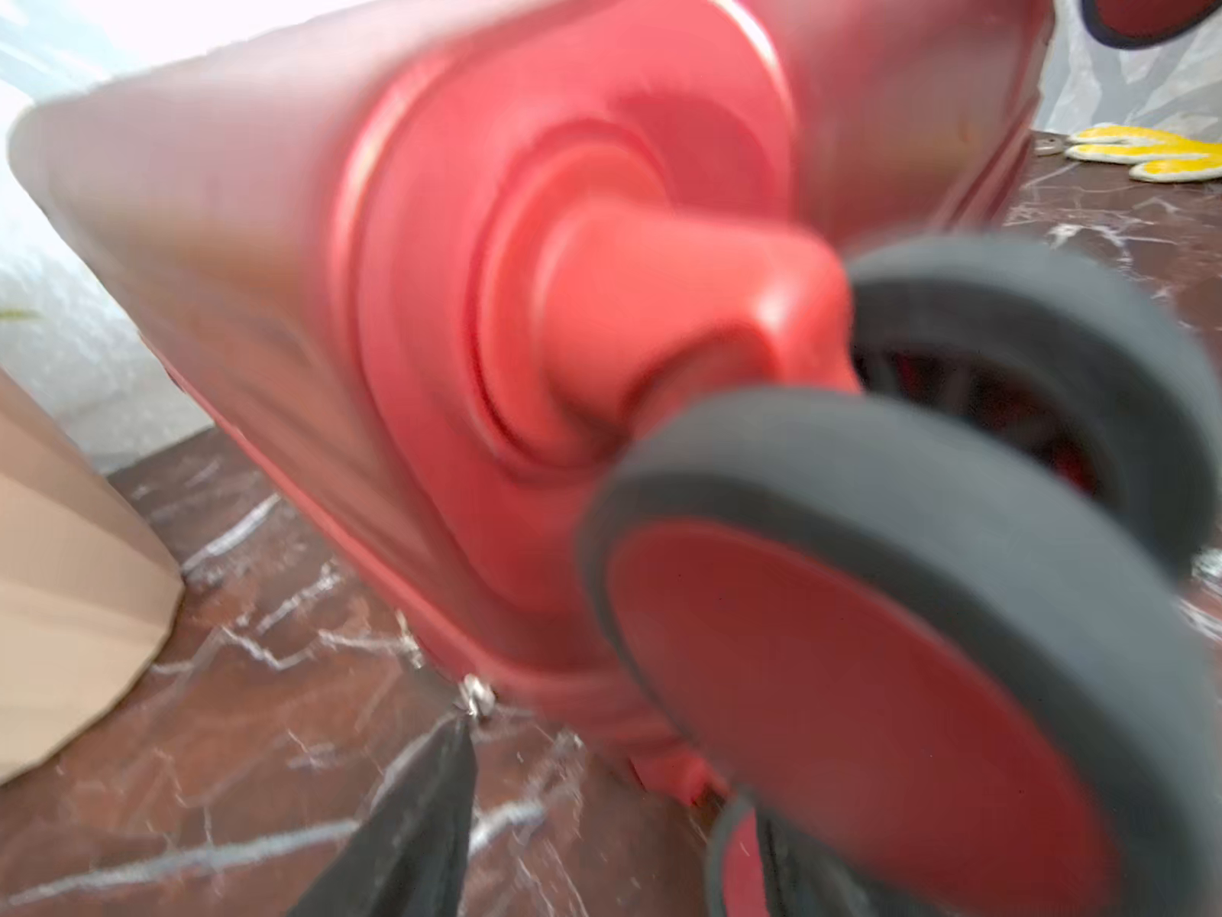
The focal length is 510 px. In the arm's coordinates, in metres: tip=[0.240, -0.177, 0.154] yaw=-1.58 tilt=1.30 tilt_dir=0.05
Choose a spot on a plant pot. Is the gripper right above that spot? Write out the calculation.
Plant pot: at (32, 584)
Where the gripper would land: (693, 899)
Error right in the image ~ -0.321 m
Error up in the image ~ 0.116 m
Image right, in the arm's axes = (cos(yaw), sin(yaw)) = (cos(-1.58), sin(-1.58)) = (-0.009, -1.000)
Image up, in the arm's axes = (-sin(yaw), cos(yaw)) = (1.000, -0.009)
Move = error right * image right + error up * image up = -0.321 * (-0.009, -1.000) + 0.116 * (1.000, -0.009) = (0.119, 0.320) m
Goal = tip + move = (0.240, -0.177) + (0.119, 0.320) = (0.359, 0.143) m
Distance to move = sqrt(0.119**2 + 0.320**2) = 0.341 m
Lined up (within 0.02 m)? 0.341 >= 0.02, so no
